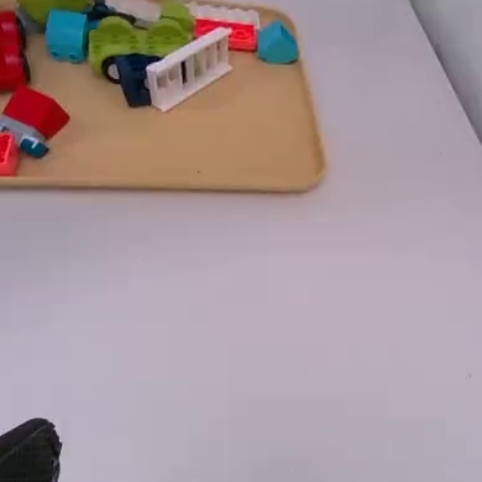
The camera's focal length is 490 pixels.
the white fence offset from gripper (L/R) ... 9.4 centimeters left
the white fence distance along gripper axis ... 40.6 centimeters
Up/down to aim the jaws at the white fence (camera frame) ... Up
